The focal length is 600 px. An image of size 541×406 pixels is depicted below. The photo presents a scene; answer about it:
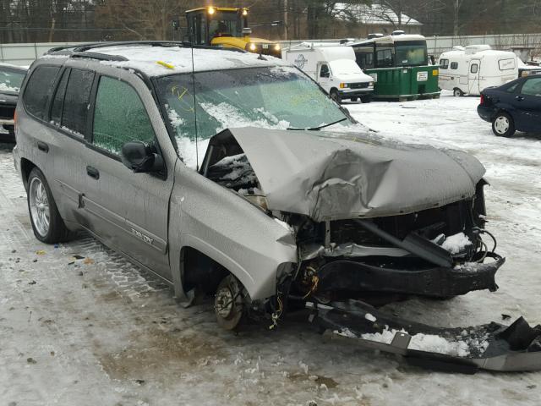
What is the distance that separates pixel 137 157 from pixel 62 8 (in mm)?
42327

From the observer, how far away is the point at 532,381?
344 centimetres

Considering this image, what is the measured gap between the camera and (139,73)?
14.9ft

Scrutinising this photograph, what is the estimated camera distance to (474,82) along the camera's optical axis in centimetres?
2527

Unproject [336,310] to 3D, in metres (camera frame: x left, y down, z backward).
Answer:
(-0.39, 0.64, -3.52)

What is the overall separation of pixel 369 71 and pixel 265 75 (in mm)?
21689

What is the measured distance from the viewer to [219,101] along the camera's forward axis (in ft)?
14.9

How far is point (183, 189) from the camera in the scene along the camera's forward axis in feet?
13.0

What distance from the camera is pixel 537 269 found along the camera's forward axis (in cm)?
531

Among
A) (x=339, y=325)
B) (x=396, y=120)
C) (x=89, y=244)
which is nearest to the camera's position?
(x=339, y=325)

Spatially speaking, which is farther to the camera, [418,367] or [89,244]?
[89,244]

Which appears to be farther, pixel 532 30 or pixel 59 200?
pixel 532 30

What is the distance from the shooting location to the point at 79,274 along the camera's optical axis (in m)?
5.27

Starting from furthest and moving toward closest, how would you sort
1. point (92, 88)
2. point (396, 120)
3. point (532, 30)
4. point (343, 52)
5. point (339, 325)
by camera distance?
1. point (532, 30)
2. point (343, 52)
3. point (396, 120)
4. point (92, 88)
5. point (339, 325)

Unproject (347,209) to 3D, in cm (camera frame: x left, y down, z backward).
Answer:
(-44, 4, -340)

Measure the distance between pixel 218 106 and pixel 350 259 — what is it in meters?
1.68

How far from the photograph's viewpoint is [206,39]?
20.7 metres

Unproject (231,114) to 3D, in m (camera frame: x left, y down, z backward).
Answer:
(0.30, -0.67, -4.50)

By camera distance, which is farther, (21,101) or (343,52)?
(343,52)

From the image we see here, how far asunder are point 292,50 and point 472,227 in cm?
2301

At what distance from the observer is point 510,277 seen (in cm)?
515

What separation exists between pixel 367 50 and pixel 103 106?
23.1 metres

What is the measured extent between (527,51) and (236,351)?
35.9 meters
